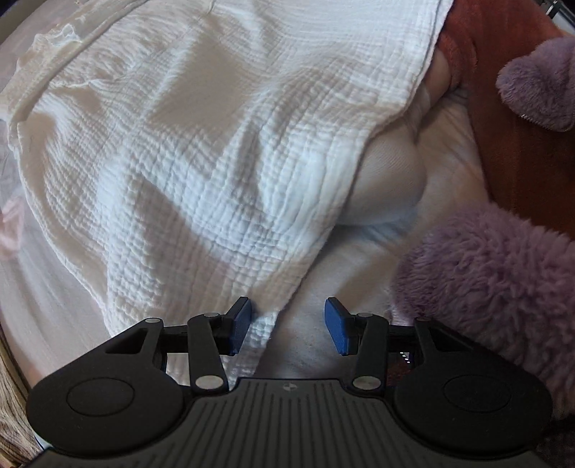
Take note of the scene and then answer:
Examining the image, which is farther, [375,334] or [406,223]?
[406,223]

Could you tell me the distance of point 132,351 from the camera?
73 millimetres

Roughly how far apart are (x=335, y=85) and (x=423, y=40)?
190 millimetres

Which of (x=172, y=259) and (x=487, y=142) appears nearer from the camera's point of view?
(x=172, y=259)

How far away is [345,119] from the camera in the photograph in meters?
0.30

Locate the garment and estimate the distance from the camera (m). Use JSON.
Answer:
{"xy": [201, 162], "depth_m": 0.299}

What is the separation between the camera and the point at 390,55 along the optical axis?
0.33 meters

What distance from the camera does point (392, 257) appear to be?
385 mm

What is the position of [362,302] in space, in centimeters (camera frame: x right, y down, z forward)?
(10.2, 9.0, 36.5)

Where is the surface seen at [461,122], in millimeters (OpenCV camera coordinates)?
(381, -261, 464)

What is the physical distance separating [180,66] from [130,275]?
14.82 inches

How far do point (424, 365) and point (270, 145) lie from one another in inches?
11.50

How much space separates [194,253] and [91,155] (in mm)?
297

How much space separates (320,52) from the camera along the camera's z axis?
14.54 inches

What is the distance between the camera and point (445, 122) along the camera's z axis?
1.498ft

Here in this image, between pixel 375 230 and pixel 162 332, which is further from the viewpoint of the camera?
pixel 375 230

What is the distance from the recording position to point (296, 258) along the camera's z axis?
350 mm

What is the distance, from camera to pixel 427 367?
61 millimetres
